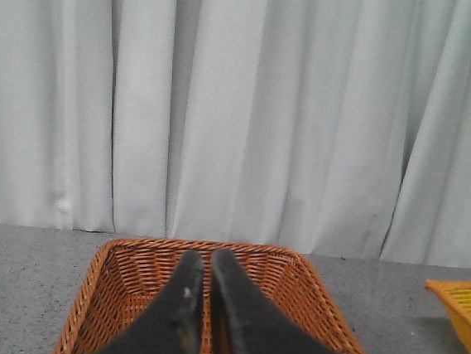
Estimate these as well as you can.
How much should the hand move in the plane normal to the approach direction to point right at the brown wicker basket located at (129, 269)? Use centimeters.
Left: 8.5 centimeters, down: 19.1 centimeters.

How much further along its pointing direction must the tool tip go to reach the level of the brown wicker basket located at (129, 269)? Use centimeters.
31.6 centimeters.

